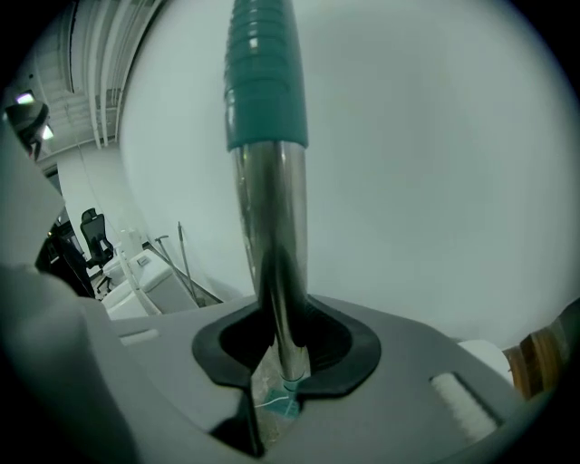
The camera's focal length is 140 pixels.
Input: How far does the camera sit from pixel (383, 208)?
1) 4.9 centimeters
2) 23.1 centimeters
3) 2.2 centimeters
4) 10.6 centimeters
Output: 2) 23.1 centimeters
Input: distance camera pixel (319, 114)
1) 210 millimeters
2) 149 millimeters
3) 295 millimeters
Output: 1) 210 millimeters
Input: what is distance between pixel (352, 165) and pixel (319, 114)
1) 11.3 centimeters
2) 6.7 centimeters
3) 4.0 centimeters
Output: 1) 11.3 centimeters
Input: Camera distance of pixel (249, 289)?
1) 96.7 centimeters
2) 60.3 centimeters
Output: 2) 60.3 centimeters
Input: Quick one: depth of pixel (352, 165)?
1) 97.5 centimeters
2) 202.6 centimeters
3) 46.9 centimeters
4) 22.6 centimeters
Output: 4) 22.6 centimeters
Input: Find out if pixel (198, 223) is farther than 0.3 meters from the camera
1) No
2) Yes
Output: 2) Yes
